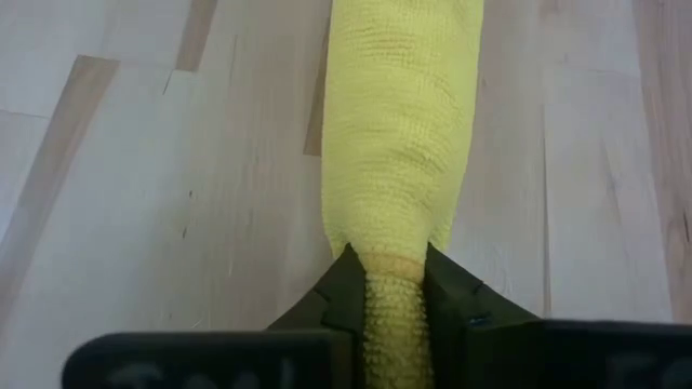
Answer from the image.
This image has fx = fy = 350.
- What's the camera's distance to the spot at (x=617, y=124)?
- 13.3 centimetres
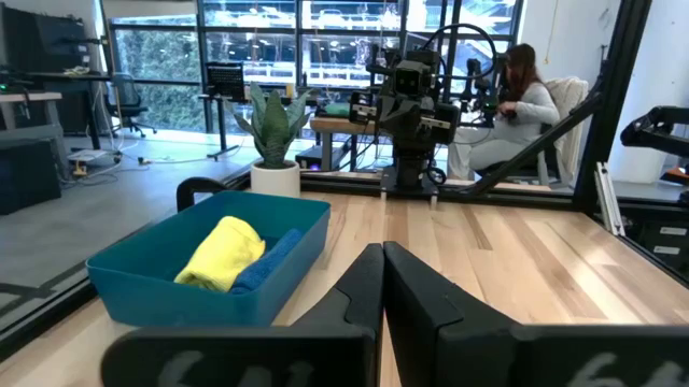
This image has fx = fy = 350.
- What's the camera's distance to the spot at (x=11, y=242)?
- 222.5 centimetres
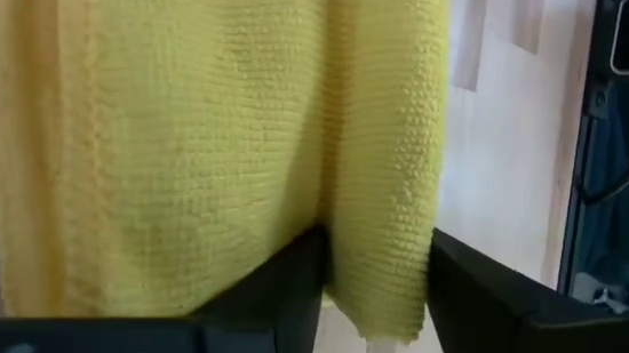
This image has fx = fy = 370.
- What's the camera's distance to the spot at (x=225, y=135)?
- 8.3 centimetres
